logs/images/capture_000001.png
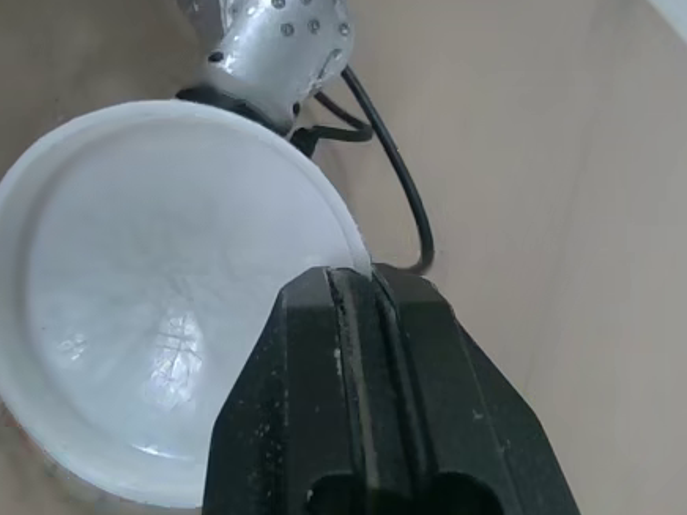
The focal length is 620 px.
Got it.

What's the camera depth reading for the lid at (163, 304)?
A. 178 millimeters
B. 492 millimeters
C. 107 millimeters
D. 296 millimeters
C. 107 millimeters
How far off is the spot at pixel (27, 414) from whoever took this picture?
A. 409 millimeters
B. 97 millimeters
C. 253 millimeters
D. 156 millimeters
B. 97 millimeters
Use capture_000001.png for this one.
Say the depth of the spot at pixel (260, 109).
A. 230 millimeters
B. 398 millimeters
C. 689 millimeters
A. 230 millimeters
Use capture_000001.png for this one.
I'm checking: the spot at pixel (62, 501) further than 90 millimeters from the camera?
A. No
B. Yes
B. Yes
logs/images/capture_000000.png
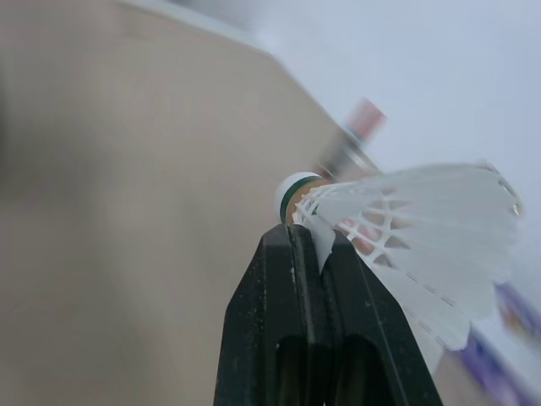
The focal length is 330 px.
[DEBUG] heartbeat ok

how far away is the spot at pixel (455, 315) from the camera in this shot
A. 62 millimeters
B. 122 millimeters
B. 122 millimeters
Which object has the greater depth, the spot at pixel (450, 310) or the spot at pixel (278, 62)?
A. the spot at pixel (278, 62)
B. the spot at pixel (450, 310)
A. the spot at pixel (278, 62)
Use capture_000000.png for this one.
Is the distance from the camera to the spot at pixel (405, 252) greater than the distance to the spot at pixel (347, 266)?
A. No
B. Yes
B. Yes
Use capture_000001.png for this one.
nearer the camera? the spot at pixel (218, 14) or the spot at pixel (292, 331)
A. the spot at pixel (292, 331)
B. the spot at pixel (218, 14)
A. the spot at pixel (292, 331)
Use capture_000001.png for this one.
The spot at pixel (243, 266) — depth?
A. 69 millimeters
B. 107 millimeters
B. 107 millimeters
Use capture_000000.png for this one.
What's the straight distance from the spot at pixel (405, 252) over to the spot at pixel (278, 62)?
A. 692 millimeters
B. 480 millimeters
A. 692 millimeters
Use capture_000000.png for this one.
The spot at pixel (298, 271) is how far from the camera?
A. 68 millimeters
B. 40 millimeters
A. 68 millimeters
